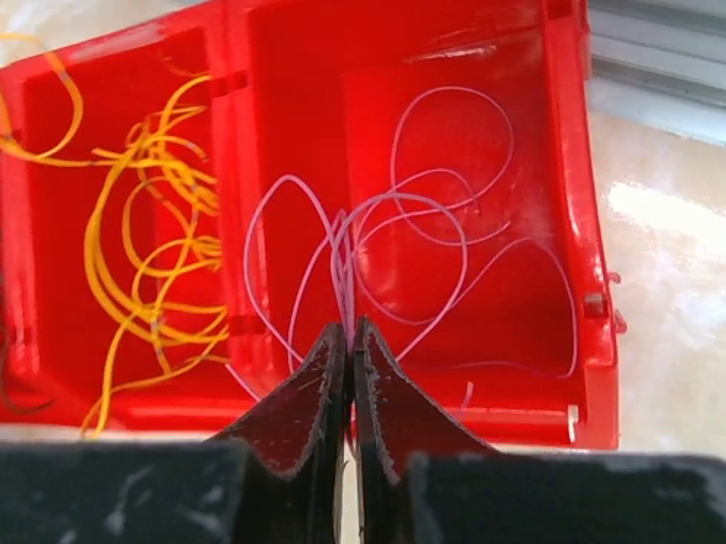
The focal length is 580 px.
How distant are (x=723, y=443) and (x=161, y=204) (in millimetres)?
280

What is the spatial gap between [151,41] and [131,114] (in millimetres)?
49

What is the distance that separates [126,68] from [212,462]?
24.8 cm

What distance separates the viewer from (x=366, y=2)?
206 mm

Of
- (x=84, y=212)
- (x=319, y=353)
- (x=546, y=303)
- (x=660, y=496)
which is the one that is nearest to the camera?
(x=660, y=496)

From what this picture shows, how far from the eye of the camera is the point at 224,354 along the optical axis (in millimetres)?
292

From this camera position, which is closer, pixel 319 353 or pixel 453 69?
pixel 319 353

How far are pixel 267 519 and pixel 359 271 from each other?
0.769 feet

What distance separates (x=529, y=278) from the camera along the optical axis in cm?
24.3

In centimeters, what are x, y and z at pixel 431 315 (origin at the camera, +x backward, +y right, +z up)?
(-26.0, 3.1, -1.9)

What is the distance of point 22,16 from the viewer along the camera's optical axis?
36.6 centimetres

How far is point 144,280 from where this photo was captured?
0.302 metres

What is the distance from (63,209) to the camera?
10.50 inches

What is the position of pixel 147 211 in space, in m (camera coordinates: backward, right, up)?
(-0.301, -0.114, 0.032)

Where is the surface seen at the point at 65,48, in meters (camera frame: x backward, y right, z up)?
(-0.244, -0.129, 0.096)

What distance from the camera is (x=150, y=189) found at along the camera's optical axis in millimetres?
298

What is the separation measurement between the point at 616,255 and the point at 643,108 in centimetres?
6.1

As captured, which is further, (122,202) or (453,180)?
(122,202)

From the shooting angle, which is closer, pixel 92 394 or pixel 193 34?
pixel 193 34

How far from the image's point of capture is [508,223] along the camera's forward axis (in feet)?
0.800

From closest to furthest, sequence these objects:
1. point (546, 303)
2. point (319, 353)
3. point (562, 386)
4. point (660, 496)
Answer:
point (660, 496) → point (319, 353) → point (562, 386) → point (546, 303)

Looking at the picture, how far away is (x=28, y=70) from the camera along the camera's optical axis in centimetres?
24.9

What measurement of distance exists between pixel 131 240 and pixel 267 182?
119 millimetres
